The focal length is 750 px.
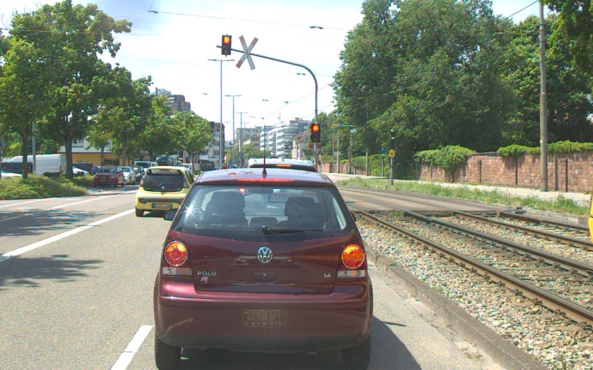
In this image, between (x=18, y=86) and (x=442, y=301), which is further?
(x=18, y=86)

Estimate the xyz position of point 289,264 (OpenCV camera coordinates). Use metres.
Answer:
(-0.05, 0.52, 5.16)

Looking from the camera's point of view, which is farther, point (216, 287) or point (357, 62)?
point (357, 62)

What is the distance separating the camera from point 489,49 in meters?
70.0

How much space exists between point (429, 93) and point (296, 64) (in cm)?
4104

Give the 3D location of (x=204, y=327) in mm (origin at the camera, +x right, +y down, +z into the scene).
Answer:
(-619, 918, 5079)

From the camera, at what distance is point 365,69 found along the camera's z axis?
7315 centimetres

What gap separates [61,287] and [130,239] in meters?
6.06

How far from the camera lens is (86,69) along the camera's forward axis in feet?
161

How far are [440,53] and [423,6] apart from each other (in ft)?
18.1

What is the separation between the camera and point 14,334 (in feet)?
21.7

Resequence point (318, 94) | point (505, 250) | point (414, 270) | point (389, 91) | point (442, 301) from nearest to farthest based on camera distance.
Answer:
point (442, 301) → point (414, 270) → point (505, 250) → point (318, 94) → point (389, 91)

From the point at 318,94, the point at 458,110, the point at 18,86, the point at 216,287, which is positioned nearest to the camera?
the point at 216,287

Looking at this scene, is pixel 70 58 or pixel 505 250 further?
pixel 70 58

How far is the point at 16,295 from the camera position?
8602 millimetres

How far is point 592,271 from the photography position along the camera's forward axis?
6818 millimetres

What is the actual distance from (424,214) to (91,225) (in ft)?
36.6

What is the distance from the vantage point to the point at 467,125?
69825 mm

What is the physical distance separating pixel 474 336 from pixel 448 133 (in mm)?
62979

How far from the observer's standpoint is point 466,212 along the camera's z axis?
2327 cm

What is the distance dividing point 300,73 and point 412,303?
29.2 metres

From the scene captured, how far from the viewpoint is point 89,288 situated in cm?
905

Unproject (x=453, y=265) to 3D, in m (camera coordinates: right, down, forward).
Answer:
(2.46, 1.21, 11.93)
